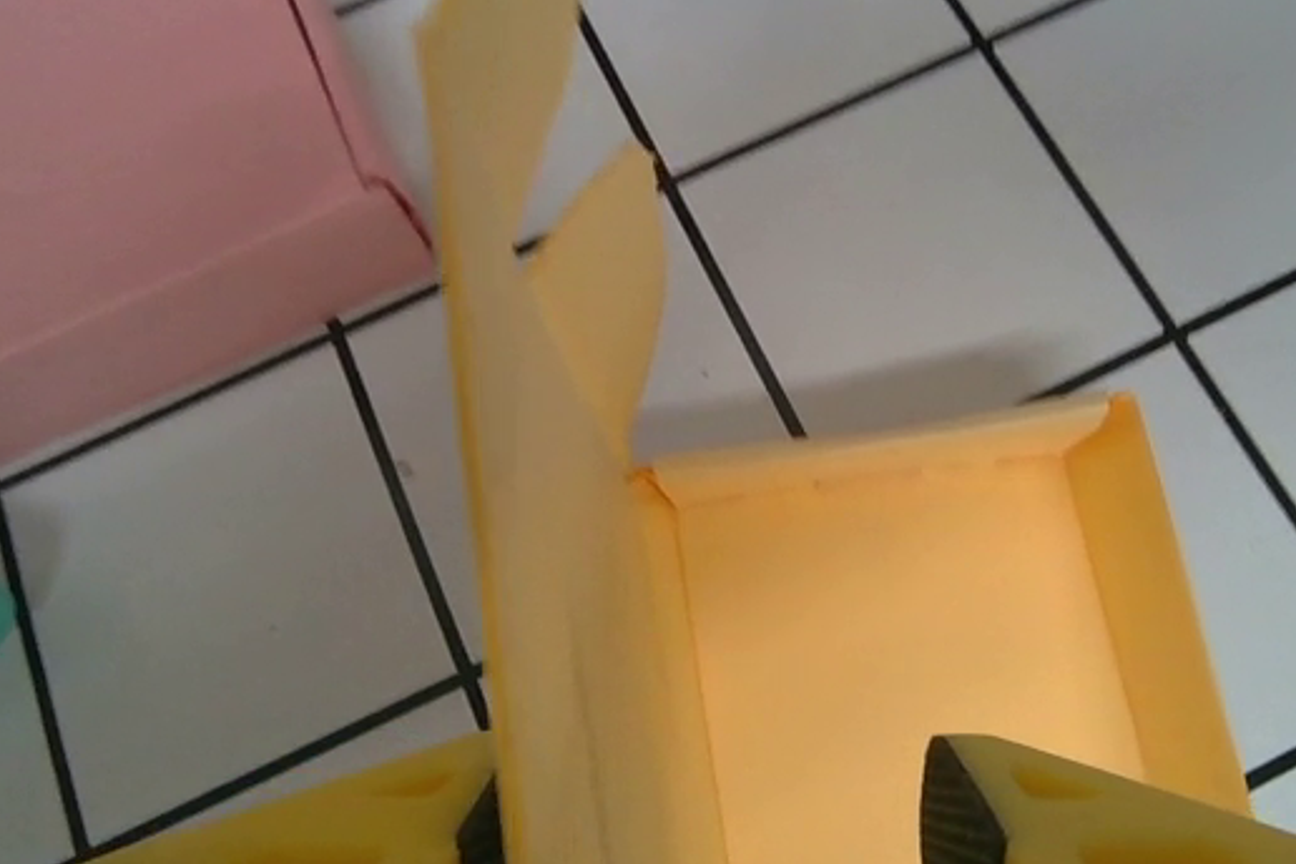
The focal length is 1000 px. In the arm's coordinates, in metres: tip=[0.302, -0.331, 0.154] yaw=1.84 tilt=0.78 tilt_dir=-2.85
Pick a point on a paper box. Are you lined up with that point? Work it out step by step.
Paper box: pixel (737, 639)
Spot straight below the gripper: (741, 756)
Gap right in the picture ≈ -0.001 m
Gap up in the picture ≈ 0.026 m
Picture right, in the arm's axes = (cos(yaw), sin(yaw)) = (cos(1.84), sin(1.84)) = (-0.266, 0.964)
Picture up, in the arm's axes = (-sin(yaw), cos(yaw)) = (-0.964, -0.266)
Move = gap right · picture right + gap up · picture up = -0.001 · (-0.266, 0.964) + 0.026 · (-0.964, -0.266) = (-0.025, -0.008) m
Goal = tip + move = (0.302, -0.331) + (-0.025, -0.008) = (0.277, -0.339) m
Distance to move = √((-0.025)² + (-0.008)²) = 0.026 m
Lined up (within 0.02 m)? 0.026 ≥ 0.02, so no
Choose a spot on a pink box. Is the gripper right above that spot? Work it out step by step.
Pink box: pixel (162, 187)
Spot straight below the gripper: (741, 756)
Gap right in the picture ≈ -0.140 m
Gap up in the picture ≈ 0.129 m
Picture right, in the arm's axes = (cos(yaw), sin(yaw)) = (cos(1.84), sin(1.84)) = (-0.266, 0.964)
Picture up, in the arm's axes = (-sin(yaw), cos(yaw)) = (-0.964, -0.266)
Move = gap right · picture right + gap up · picture up = -0.140 · (-0.266, 0.964) + 0.129 · (-0.964, -0.266) = (-0.087, -0.169) m
Goal = tip + move = (0.302, -0.331) + (-0.087, -0.169) = (0.215, -0.500) m
Distance to move = √((-0.087)² + (-0.169)²) = 0.190 m
Lined up (within 0.02 m)? 0.190 ≥ 0.02, so no
